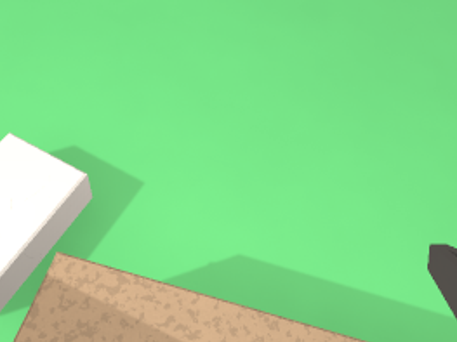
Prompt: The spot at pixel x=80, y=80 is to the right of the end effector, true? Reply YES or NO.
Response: NO

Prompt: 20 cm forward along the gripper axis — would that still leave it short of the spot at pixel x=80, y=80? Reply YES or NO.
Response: NO

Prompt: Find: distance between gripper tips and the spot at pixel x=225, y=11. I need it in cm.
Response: 17.5 cm

